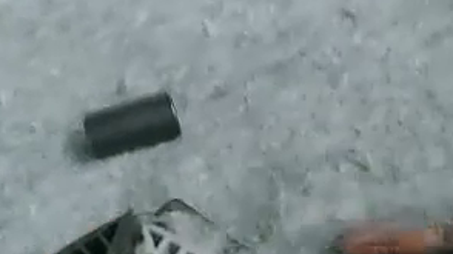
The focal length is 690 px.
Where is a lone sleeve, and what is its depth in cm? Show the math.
Pixel: (131, 123)
Edges: (86, 138), (174, 113)
Size in pixels = √((174 - 86)² + (138 - 113)²) = 91 px
Physical size ≈ 3.4 cm
Depth = focal length · physical size / size in pixels = 690 · 3.4 / 91 = 25.8 cm
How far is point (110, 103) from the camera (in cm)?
28.2
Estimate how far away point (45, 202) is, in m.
0.256
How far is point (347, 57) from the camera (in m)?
0.273
